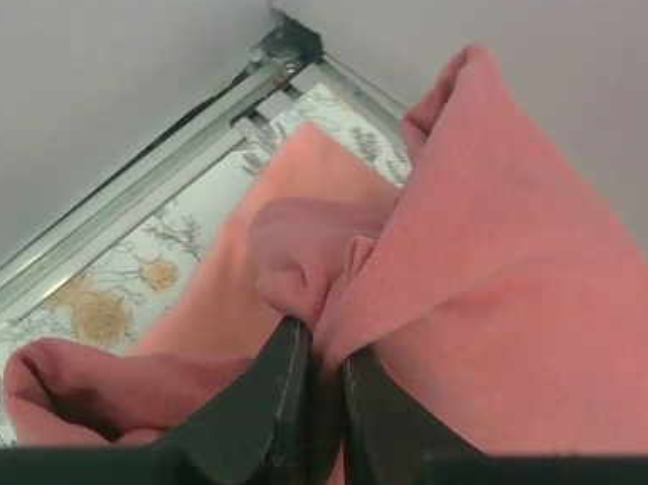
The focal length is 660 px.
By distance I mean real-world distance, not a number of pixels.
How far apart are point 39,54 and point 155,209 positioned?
0.102m

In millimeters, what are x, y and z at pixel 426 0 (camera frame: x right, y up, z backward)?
(52, 121, -332)

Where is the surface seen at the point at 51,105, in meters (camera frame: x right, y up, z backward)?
(-0.143, 0.072, -0.347)

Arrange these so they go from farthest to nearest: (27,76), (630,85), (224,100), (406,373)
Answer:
(224,100), (27,76), (630,85), (406,373)

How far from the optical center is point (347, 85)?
16.50 inches

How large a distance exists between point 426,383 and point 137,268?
0.801 ft

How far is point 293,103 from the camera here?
40.2 centimetres

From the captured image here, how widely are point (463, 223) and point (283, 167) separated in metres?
0.170

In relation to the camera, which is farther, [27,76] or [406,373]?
[27,76]

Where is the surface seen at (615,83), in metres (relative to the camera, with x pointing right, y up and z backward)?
(0.124, 0.068, -0.281)

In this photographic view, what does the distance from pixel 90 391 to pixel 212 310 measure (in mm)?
132

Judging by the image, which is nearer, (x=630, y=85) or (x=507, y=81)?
(x=630, y=85)

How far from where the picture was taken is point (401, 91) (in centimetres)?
40.2

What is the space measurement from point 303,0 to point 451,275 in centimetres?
31.9

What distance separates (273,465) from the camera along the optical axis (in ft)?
0.252

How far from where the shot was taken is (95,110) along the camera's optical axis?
14.80 inches

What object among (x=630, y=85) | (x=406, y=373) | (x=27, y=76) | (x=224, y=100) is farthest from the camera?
(x=224, y=100)

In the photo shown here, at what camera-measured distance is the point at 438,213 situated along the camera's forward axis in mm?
134

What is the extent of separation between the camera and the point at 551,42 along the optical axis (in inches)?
11.50

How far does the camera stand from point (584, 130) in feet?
1.023

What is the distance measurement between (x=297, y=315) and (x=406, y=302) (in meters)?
0.022

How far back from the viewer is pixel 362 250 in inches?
5.01

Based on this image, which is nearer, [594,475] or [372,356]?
[594,475]
